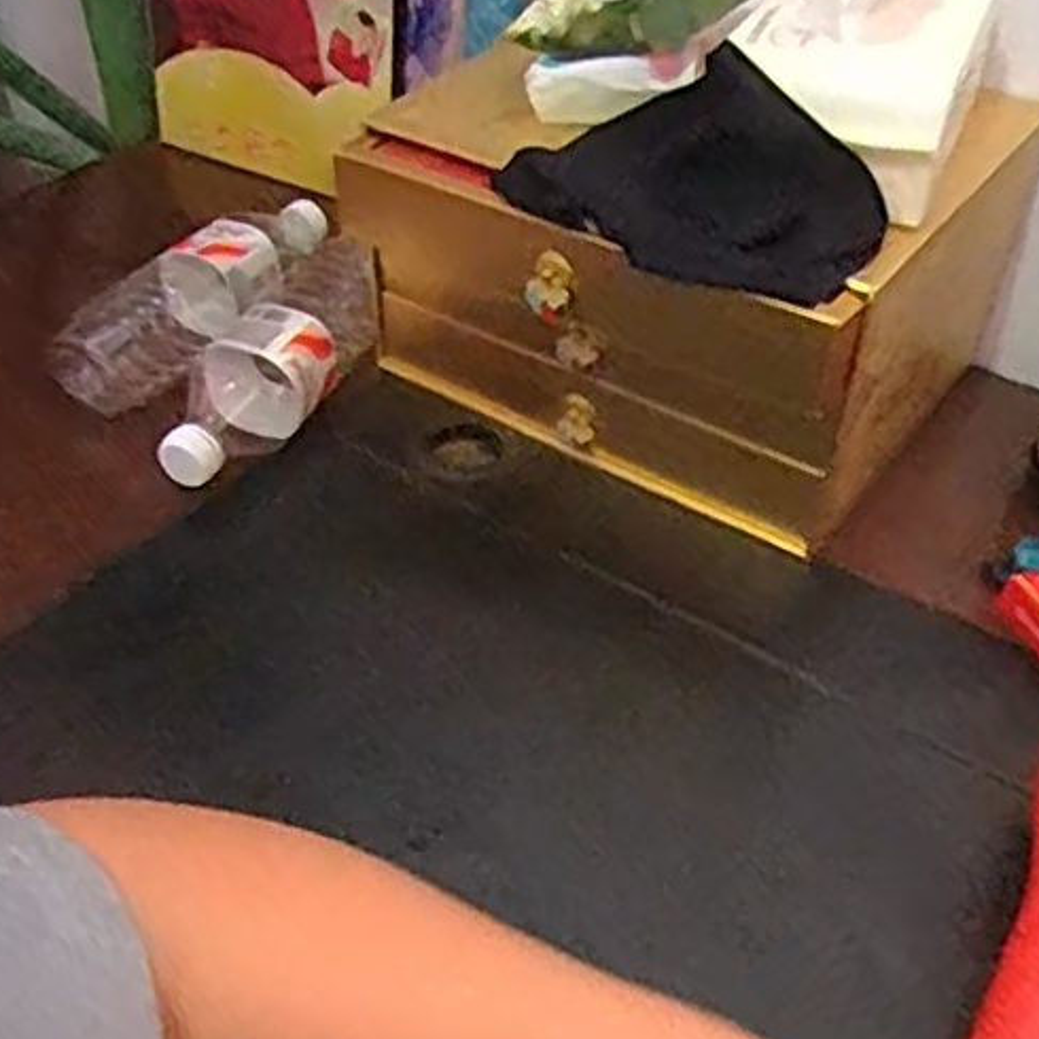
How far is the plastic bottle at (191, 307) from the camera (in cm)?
79.0
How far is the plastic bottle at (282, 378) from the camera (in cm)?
72.9
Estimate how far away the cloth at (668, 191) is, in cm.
56.7
